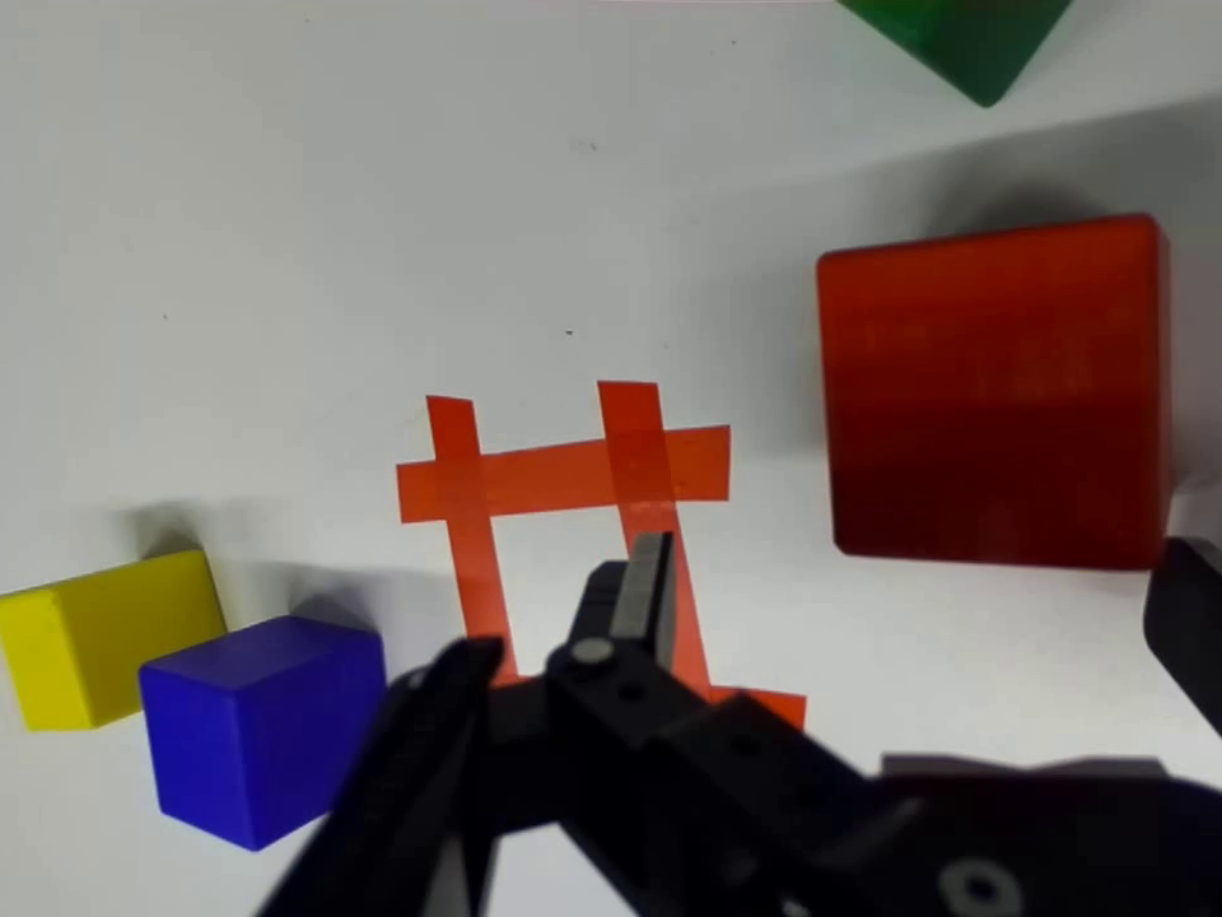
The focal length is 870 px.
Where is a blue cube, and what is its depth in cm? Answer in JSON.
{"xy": [261, 698], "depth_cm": 25.0}
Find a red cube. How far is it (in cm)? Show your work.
Position in the image: (990, 333)
Edge pixels: (826, 397), (1167, 391)
Size in the image = √((1167 − 826)² + (397 − 391)²) = 341 px
Actual size ≈ 4.9 cm
Distance from the camera = focal length × actual size ÷ size in the image = 870 × 4.9 ÷ 341 = 12.5 cm
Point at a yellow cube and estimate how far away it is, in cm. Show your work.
Position in the image: (85, 625)
Edge pixels: (97, 573), (131, 712)
Size in the image = √((131 − 97)² + (712 − 573)²) = 143 px
Actual size ≈ 4.9 cm
Distance from the camera = focal length × actual size ÷ size in the image = 870 × 4.9 ÷ 143 = 29.8 cm
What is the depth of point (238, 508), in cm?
31.2
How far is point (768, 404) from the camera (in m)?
0.20
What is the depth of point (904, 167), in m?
0.18
